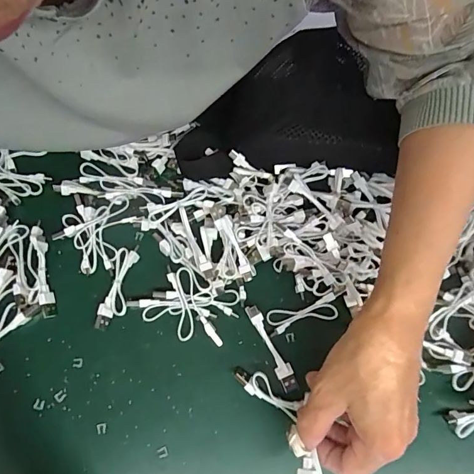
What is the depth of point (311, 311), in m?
0.358
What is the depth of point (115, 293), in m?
0.359
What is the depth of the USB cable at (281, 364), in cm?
35.2
